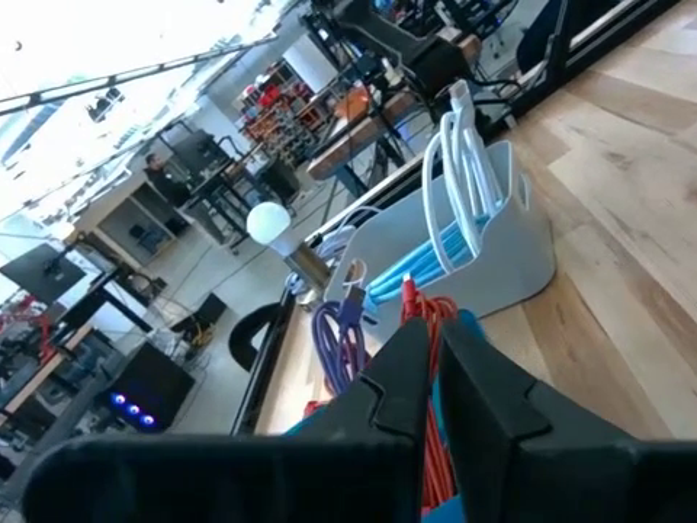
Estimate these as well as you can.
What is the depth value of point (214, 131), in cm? Maybe 517.3 centimeters.
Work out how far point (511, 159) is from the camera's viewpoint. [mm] Roughly 379 millimeters from the viewpoint.
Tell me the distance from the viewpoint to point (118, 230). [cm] It's 496.1 centimeters away.
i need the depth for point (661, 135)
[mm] Around 398 millimeters.
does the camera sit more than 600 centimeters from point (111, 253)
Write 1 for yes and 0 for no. 0
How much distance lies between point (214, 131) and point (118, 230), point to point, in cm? About 140.2 centimeters, straight-line.
